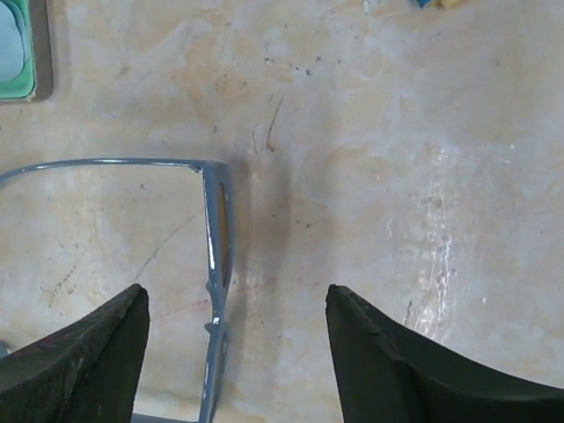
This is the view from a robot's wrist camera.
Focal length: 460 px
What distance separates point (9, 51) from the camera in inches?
Approximately 9.3 inches

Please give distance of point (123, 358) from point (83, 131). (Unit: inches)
Approximately 6.5 inches

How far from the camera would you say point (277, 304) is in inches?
Approximately 9.6 inches

